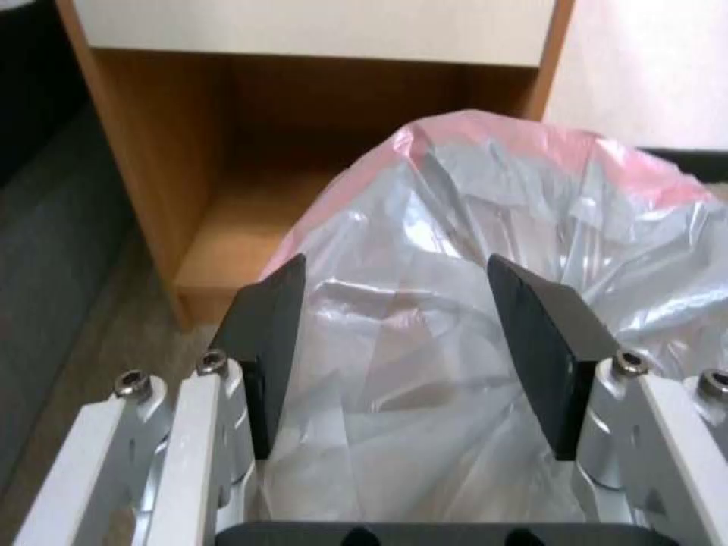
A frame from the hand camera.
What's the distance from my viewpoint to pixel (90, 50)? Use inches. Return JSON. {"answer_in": 11.9}
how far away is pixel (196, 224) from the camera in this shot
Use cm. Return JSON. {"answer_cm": 49.5}
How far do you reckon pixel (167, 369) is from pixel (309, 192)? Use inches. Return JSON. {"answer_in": 10.4}
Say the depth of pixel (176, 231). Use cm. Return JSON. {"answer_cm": 45.0}
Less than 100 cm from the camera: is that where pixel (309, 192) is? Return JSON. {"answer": true}
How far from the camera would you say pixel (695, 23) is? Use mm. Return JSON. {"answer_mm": 548}
